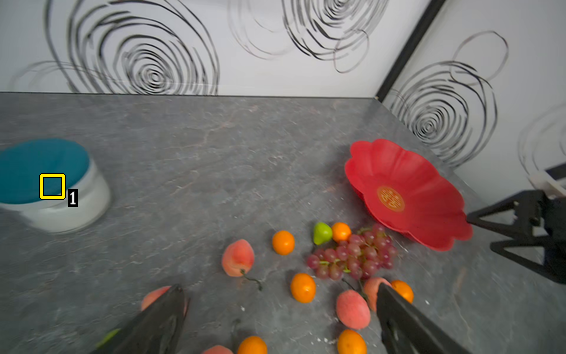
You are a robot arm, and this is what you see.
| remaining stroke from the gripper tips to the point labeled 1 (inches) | 4.9 |
